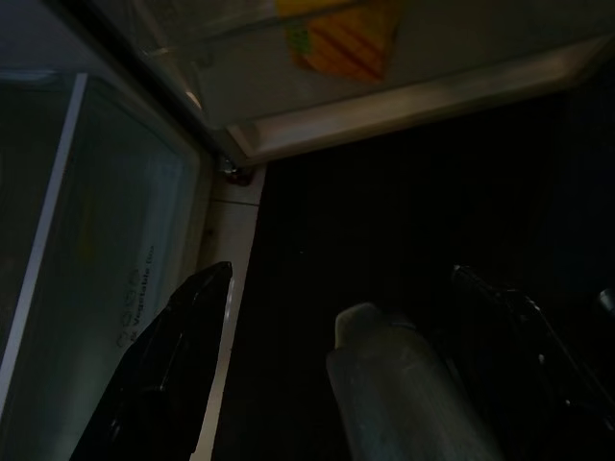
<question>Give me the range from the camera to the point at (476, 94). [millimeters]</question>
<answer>483 millimeters</answer>
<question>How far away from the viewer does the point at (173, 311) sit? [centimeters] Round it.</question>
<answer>8 centimeters</answer>
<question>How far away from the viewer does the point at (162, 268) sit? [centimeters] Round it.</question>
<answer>47 centimeters</answer>
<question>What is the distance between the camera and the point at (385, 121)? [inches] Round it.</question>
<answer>19 inches</answer>
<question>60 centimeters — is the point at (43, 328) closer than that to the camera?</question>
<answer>yes</answer>
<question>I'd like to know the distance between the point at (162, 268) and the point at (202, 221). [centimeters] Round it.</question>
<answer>8 centimeters</answer>
